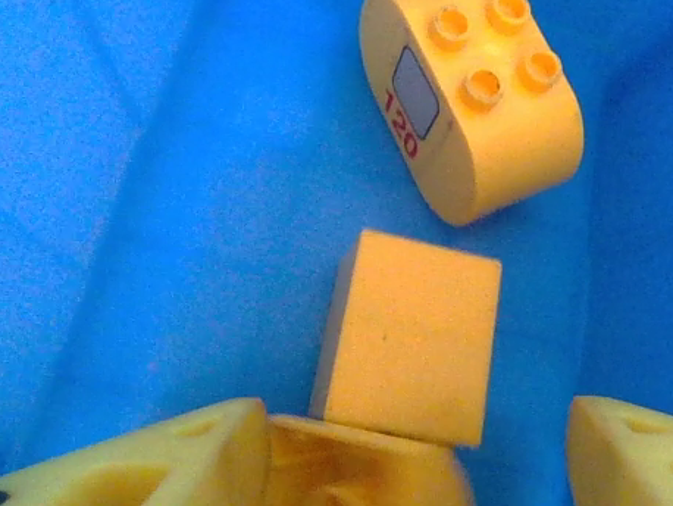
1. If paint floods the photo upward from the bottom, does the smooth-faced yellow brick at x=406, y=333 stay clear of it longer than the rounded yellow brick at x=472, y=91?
No
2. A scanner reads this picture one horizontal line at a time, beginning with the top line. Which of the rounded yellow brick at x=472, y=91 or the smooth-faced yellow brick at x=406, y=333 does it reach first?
The rounded yellow brick
